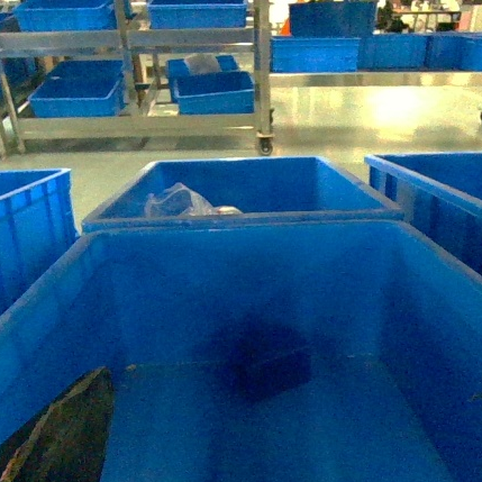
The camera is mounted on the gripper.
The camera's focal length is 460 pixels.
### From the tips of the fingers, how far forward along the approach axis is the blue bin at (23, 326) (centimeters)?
15.6 centimeters

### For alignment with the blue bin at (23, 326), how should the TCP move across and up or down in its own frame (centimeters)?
left: 15.3 centimeters, then down: 9.8 centimeters

